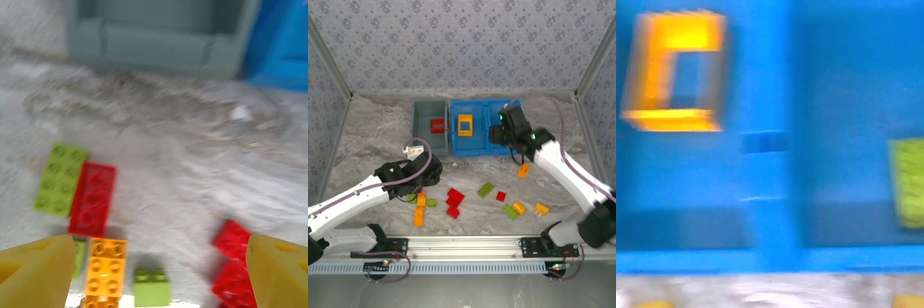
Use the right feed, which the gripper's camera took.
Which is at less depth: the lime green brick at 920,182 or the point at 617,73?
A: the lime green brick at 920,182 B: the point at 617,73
A
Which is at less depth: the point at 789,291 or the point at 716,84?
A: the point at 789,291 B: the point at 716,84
A
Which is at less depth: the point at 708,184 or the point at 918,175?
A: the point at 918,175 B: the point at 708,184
A
